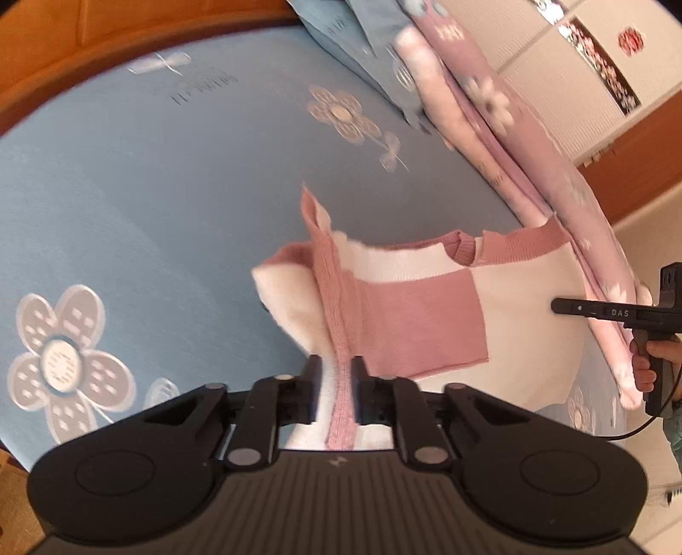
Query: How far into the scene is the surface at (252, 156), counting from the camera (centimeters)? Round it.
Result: 42 cm
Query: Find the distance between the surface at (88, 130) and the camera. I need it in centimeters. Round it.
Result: 29 cm
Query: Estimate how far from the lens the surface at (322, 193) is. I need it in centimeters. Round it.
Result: 45 cm
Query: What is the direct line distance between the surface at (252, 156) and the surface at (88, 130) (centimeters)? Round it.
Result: 25 cm
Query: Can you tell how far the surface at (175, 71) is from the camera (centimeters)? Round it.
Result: 40 cm
